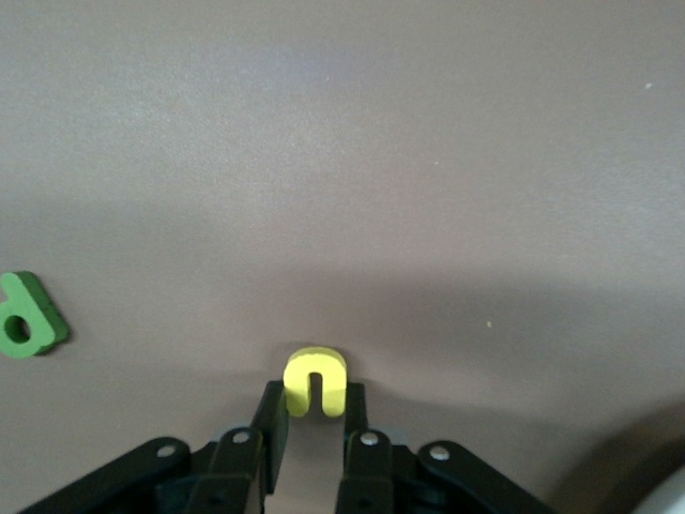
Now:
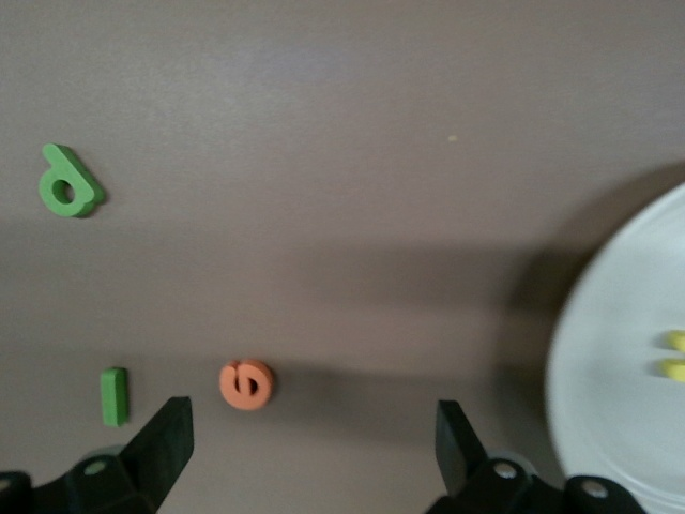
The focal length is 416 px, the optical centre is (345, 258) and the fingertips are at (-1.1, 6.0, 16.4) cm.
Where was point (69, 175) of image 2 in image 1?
[27, 311]
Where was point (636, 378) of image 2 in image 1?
out of view
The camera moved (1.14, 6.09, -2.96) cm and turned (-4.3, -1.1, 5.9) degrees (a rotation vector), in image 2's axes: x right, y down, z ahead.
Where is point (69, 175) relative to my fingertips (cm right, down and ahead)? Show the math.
In image 1: (27, 311)
Lens distortion: small
Corrected for the turn = (27, 311) rotated by (4.3, 1.1, -5.9) degrees = (48, 310)
Disparity in y = 310 − 175 = 135 px
Pixels from centre = 310 − 258 = 52 px
Depth = (focal length × move down − pixels from centre × move ahead) ÷ disparity = (416 × 6.09 − 52 × (-2.96)) ÷ 135 = (2533.44 − (-153.92)) ÷ 135 = 2687.36 ÷ 135 = 19.9 cm
Right of the camera ≈ -13.4 cm
Down from the camera ≈ -4.1 cm
Offset = (right, down, depth) − fingertips = (-13.4, -4.1, 19.9) − (-1.1, 6.0, 16.4) = (-12.3, -10.1, 3.5) cm
Between the fingers? no
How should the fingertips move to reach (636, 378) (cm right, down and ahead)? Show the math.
In image 1: out of view, so can't triangulate
Estimated depth ≈ 20.0 cm
Right of the camera ≈ 14.2 cm
Down from the camera ≈ 5.8 cm
Offset = (right, down, depth) − fingertips = (14.2, 5.8, 20.0) − (-1.1, 6.0, 16.4) = (15.3, -0.2, 3.6) cm
Between the fingers? no
